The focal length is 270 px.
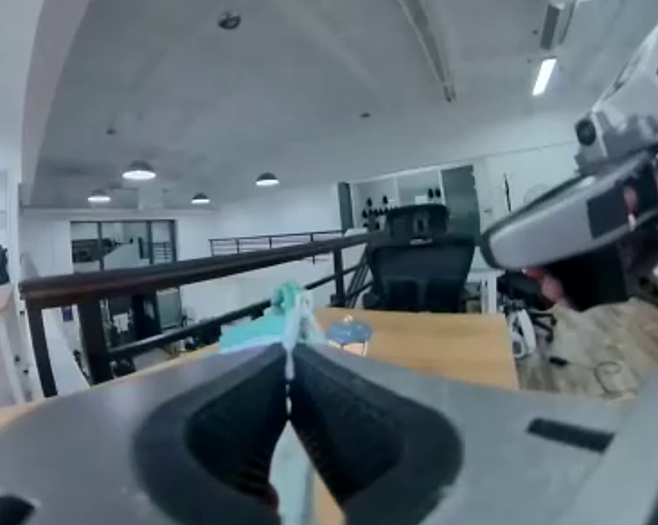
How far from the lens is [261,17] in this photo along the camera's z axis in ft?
7.108

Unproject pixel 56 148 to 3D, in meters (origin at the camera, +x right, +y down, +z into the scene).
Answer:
(-5.108, -1.943, 3.298)

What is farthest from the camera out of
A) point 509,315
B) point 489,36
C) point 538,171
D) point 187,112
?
point 538,171

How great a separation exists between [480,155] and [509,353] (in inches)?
222.61

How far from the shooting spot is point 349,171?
577.1 centimetres

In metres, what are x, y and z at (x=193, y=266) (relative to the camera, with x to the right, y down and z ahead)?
(-0.462, 0.027, 0.867)

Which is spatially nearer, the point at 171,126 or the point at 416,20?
the point at 416,20

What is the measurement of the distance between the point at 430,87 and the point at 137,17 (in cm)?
494.5

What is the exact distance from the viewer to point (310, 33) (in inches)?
102.90

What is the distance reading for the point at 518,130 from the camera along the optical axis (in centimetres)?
461.6

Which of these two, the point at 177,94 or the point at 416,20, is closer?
the point at 416,20

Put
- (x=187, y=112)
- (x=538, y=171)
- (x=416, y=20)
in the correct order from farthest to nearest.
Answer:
(x=538, y=171), (x=187, y=112), (x=416, y=20)

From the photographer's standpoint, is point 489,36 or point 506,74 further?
point 506,74

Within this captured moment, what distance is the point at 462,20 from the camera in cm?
249.7

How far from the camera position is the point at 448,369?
2.008 feet

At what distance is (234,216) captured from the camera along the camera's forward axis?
20.985 feet

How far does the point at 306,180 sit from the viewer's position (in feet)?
19.555

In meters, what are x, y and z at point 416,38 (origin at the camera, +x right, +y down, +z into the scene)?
(1.341, -3.046, 2.975)

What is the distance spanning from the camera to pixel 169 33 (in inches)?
78.99

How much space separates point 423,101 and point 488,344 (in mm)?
5713

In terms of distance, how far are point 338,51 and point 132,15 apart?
2670mm

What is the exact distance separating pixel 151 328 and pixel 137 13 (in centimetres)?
741.4

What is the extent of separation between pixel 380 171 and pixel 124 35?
16.790 ft
